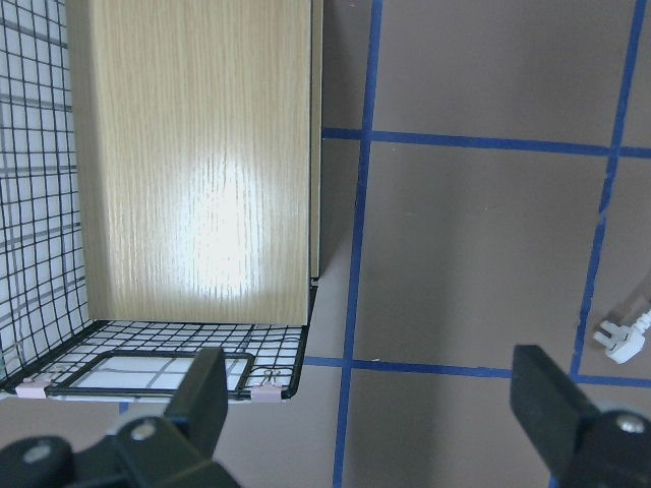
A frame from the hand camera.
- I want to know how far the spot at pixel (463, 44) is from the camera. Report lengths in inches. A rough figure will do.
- approximately 18 inches
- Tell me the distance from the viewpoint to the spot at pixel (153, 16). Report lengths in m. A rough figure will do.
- approximately 0.39 metres
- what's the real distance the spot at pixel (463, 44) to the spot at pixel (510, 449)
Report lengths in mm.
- approximately 415 millimetres
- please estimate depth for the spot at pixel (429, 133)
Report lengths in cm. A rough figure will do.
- approximately 46 centimetres
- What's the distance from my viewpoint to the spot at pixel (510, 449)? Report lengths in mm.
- approximately 495 millimetres
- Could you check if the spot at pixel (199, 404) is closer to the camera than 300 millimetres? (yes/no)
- yes
